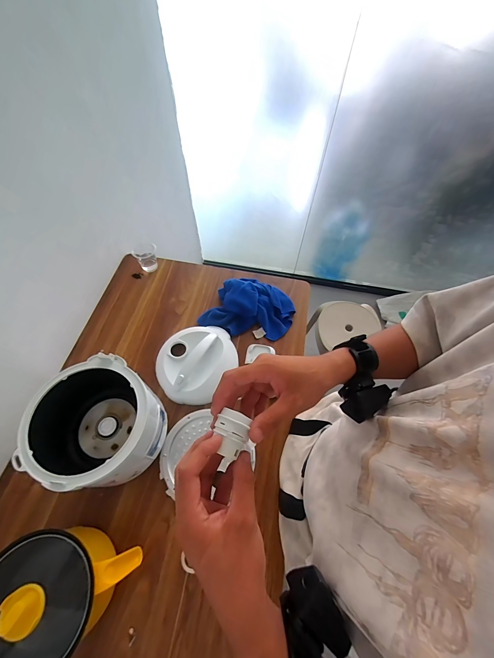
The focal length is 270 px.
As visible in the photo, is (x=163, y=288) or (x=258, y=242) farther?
(x=258, y=242)

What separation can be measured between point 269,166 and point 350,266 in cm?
74.0

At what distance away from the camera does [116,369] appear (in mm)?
505

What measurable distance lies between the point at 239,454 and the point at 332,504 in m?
0.133

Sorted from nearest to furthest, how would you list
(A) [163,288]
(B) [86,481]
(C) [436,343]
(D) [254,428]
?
(D) [254,428] < (C) [436,343] < (B) [86,481] < (A) [163,288]

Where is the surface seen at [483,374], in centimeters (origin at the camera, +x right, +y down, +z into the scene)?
(19.6, 3.8, 22.4)

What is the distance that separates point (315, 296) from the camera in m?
1.800

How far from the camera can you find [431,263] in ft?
4.896

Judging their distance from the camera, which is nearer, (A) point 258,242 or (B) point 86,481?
(B) point 86,481

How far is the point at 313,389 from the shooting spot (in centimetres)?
28.9

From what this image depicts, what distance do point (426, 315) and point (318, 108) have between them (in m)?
1.043

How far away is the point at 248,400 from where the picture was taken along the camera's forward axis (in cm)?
31.5

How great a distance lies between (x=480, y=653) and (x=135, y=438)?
43.9 centimetres

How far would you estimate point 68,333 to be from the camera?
2.410 ft

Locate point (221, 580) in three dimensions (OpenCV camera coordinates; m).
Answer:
(-0.020, 0.196, 0.210)

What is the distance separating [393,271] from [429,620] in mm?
1686

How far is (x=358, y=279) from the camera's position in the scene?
168.6 cm

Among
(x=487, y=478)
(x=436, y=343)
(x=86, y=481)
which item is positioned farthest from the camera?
(x=86, y=481)

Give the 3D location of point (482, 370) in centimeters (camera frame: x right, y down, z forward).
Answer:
(19.8, 3.5, 22.8)

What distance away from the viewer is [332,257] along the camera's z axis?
1.589 metres

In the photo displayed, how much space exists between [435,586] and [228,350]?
1.816 ft

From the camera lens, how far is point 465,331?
29.6 centimetres

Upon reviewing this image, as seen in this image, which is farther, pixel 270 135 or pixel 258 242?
pixel 258 242
